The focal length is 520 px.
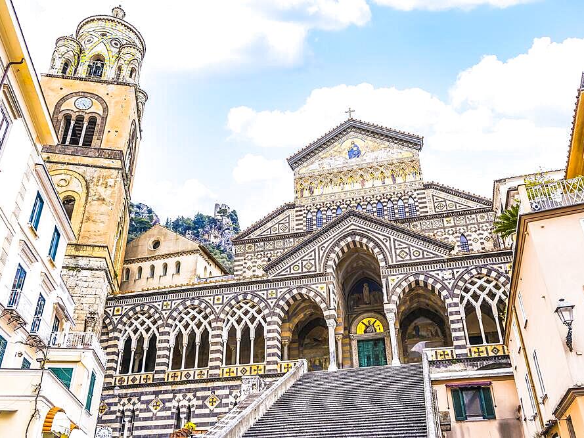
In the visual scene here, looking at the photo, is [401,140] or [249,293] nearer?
[249,293]

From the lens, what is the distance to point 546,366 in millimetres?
13384

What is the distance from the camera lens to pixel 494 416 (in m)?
18.9

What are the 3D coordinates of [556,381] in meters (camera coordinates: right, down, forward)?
(6.35, 3.91, 12.49)

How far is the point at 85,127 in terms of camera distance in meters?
37.3

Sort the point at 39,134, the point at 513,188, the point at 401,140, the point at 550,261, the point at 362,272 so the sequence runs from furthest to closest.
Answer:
the point at 401,140, the point at 362,272, the point at 513,188, the point at 39,134, the point at 550,261

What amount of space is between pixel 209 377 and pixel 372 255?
443 inches

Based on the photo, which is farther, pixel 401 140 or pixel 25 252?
pixel 401 140

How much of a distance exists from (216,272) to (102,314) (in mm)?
13299

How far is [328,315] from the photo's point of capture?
2752 cm

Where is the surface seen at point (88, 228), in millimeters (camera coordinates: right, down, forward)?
(-12483, 605, 32120)

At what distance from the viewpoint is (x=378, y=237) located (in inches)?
1150

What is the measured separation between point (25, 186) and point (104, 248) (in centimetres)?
1587

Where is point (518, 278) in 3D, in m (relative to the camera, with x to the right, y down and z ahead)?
(6.79, 1.77, 15.60)

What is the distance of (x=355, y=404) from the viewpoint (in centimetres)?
1792

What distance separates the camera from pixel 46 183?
17480 mm

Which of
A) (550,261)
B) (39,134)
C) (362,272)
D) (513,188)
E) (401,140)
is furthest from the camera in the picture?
(401,140)

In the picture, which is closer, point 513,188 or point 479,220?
point 513,188

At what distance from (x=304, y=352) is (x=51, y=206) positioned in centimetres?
1813

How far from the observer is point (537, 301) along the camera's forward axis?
43.8 ft

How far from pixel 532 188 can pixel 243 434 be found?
10.8m

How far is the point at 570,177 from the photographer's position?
62.3 feet

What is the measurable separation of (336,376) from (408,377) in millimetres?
3338
